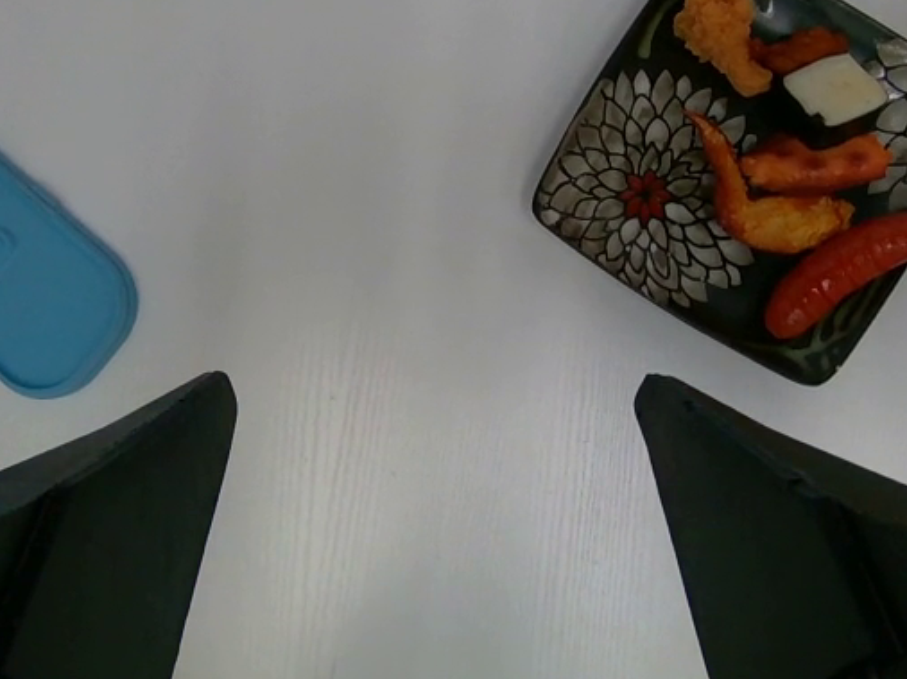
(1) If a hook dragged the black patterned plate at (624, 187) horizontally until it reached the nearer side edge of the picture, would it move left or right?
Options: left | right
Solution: right
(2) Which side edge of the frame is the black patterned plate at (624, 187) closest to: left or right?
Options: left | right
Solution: right
